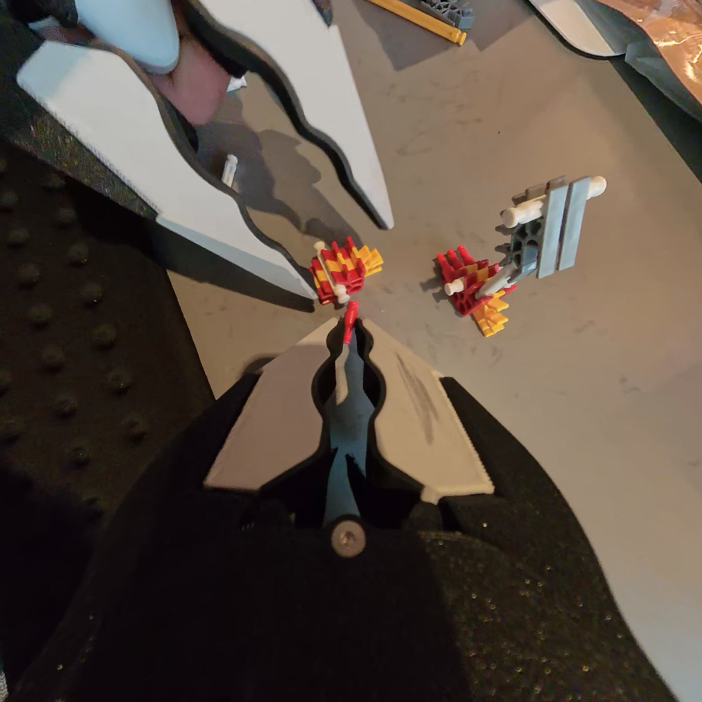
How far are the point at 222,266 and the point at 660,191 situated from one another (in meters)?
0.26

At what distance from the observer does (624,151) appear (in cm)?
18.3

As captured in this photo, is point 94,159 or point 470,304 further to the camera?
point 470,304

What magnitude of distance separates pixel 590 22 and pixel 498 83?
3.27 inches

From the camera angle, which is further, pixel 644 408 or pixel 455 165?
pixel 455 165

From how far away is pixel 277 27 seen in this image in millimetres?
85

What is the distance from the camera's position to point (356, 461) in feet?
0.46

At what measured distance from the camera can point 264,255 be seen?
112 millimetres

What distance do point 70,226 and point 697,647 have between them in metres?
0.34

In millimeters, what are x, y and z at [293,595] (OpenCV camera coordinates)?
(-9, 37, 45)

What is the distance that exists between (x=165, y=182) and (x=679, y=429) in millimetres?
246

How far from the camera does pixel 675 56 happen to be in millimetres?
174

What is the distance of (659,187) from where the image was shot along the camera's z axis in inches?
6.98

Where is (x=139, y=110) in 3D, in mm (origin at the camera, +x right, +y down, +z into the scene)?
(-61, -69, 85)

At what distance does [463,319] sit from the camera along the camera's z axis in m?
0.16

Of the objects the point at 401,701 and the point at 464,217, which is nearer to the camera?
the point at 401,701

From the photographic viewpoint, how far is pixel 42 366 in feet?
0.42
